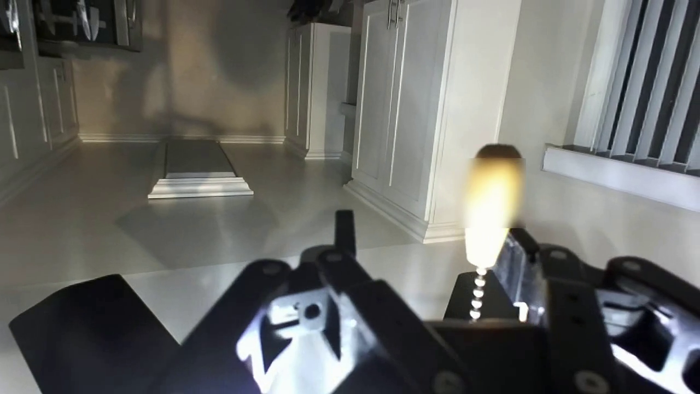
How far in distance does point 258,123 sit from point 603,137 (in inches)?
100.57

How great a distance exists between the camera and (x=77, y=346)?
501 millimetres

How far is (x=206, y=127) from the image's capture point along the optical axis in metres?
3.101

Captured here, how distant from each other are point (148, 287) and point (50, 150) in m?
1.632

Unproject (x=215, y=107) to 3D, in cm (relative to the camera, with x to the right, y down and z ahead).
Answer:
(-105.5, -69.9, 308.9)

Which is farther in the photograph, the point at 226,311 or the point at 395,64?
the point at 395,64

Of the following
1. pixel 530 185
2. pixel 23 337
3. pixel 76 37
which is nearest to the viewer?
pixel 23 337

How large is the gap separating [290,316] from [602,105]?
144.4cm

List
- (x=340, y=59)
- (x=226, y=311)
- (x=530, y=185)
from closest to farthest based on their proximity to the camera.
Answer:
(x=226, y=311)
(x=530, y=185)
(x=340, y=59)

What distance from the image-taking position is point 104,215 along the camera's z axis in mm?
1583

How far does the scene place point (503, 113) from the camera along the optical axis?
1.616 m

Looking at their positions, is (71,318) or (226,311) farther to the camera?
(71,318)

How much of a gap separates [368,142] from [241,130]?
4.875 ft

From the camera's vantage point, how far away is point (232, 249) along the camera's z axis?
55.25 inches

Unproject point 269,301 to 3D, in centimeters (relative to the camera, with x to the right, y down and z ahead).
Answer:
(-2.1, 2.7, 10.3)

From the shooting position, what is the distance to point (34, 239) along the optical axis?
1.333 m

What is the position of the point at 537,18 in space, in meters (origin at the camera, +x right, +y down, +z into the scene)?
(0.671, -0.654, 1.458)

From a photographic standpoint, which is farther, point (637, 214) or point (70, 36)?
point (70, 36)

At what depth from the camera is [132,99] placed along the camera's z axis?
9.336 ft

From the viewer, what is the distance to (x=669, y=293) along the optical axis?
0.345 feet

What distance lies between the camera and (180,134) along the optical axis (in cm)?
303.4

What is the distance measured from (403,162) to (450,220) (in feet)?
1.095

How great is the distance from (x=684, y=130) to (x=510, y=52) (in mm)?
675
